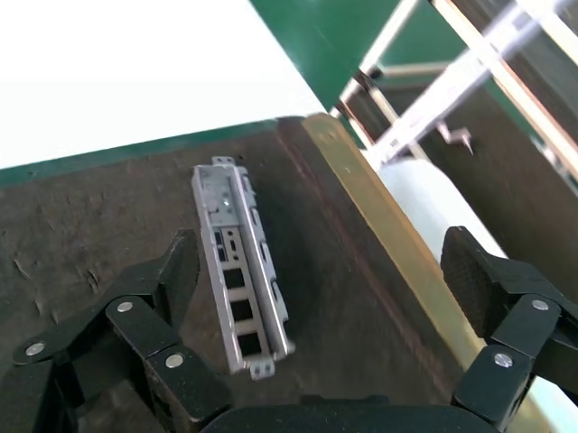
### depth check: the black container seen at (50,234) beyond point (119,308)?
Yes

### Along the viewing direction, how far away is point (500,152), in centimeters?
It's 130.3 centimeters away.

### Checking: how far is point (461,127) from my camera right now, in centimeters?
Roughly 125.9 centimeters from the viewpoint.

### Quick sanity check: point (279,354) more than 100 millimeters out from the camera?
Yes

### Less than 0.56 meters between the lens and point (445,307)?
Yes

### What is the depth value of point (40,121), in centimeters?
The depth is 40.2 centimeters.

